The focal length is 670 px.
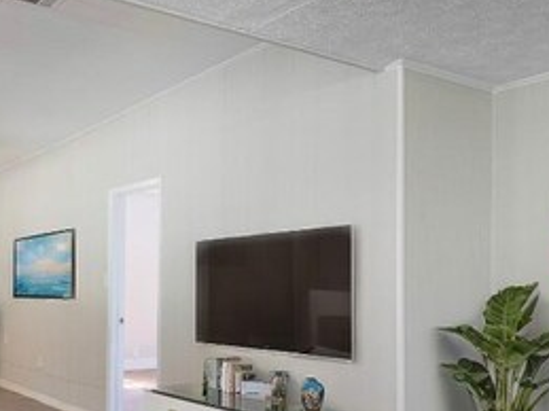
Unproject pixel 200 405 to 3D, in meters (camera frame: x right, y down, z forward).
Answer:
(-0.47, 1.29, 4.18)

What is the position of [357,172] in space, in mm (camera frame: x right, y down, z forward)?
(437, -170, 4053)

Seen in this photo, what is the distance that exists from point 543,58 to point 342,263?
56.1 inches

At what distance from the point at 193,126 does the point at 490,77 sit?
2051 mm

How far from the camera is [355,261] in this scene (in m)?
3.98

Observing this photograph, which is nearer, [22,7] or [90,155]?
[22,7]

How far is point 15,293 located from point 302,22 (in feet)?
18.8

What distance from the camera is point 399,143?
12.6ft

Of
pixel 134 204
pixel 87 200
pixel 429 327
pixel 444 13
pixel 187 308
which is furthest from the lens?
pixel 134 204

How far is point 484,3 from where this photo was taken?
318cm

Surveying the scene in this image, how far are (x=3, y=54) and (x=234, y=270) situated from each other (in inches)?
83.4

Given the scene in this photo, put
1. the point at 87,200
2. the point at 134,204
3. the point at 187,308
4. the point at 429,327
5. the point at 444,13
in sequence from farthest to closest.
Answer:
the point at 134,204 → the point at 87,200 → the point at 187,308 → the point at 429,327 → the point at 444,13

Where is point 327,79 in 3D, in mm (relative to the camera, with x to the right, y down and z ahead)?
(277, -732, 4272)

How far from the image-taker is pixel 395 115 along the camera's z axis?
388 centimetres

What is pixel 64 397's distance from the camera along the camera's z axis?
6.44 meters

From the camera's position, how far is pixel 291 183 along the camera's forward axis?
4.42 metres

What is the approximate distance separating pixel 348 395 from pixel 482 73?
1920 mm

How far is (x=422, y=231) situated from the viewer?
3.86 m

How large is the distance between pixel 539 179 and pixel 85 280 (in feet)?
13.1

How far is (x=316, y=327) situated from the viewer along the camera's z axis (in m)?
4.07

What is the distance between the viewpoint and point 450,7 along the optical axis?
3198mm

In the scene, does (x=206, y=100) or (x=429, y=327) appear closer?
(x=429, y=327)

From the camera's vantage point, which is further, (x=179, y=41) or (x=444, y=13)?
(x=179, y=41)
